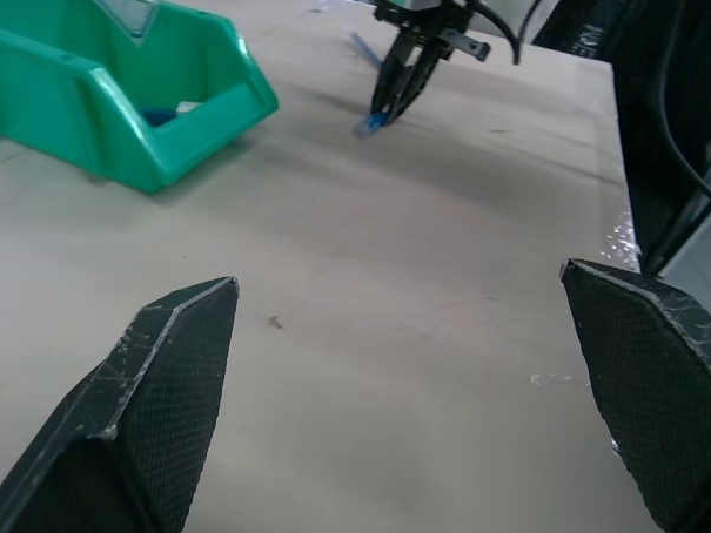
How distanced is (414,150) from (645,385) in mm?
304

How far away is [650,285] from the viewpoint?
2.98 inches

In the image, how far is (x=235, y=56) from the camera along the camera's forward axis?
1.012 ft

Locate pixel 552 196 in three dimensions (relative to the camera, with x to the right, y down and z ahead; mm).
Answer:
(145, -51, 337)

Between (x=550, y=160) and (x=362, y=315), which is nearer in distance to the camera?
(x=362, y=315)

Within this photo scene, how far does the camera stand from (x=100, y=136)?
0.846ft

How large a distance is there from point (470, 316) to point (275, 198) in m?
0.14

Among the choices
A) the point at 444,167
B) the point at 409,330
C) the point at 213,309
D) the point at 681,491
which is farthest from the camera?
the point at 444,167

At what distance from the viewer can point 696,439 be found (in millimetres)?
61

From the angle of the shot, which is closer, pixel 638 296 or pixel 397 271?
pixel 638 296

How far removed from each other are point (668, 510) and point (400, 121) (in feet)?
1.18

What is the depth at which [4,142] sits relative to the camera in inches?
11.90

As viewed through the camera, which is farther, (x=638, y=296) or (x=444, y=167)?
(x=444, y=167)

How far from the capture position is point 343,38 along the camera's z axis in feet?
1.81

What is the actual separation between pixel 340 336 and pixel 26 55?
0.728ft

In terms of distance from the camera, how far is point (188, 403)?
73 mm

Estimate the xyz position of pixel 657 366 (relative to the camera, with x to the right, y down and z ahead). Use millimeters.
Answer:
(45, 15, 68)

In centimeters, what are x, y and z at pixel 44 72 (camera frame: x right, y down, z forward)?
(-16.5, -10.4, 24.4)

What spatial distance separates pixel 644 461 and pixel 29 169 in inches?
13.24

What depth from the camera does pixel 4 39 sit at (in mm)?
245

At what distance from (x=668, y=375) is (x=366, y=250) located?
20.0 cm

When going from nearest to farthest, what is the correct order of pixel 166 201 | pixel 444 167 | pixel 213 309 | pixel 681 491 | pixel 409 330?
pixel 681 491 < pixel 213 309 < pixel 409 330 < pixel 166 201 < pixel 444 167

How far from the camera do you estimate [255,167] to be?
31.1 centimetres
